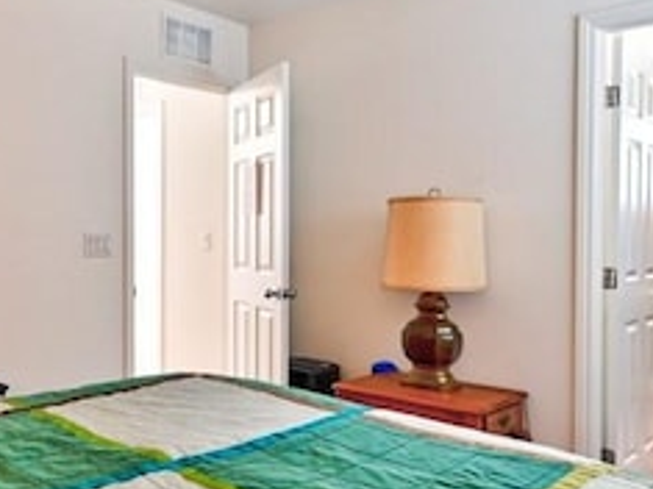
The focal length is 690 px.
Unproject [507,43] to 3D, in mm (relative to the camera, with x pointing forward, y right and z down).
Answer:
(3368, 757, -914)

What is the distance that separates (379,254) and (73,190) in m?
1.63

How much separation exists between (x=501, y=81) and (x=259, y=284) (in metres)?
1.57

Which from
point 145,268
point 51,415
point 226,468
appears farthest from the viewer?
point 145,268

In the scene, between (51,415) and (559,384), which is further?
(559,384)

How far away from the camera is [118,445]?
1455mm

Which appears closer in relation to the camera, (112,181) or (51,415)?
(51,415)

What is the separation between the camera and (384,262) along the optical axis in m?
3.48

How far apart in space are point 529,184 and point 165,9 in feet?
6.61

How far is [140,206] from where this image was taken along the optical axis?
16.7ft

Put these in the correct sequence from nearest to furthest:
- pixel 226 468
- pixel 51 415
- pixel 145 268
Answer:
pixel 226 468 → pixel 51 415 → pixel 145 268

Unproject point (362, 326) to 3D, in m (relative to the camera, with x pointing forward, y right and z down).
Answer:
(3.83, 0.14, 0.44)

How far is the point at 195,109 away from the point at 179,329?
1.56 metres

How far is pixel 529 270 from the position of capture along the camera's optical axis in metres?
3.35

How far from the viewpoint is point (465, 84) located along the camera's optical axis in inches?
137

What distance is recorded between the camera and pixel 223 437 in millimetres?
1577

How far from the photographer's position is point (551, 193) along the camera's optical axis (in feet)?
10.8

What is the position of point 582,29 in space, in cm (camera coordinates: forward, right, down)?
(319, 101, -90)

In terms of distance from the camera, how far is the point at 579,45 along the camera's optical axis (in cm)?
320

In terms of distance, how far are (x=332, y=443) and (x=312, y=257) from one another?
2450 millimetres

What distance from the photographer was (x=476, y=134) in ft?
11.3

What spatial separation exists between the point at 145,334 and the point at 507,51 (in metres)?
3.25
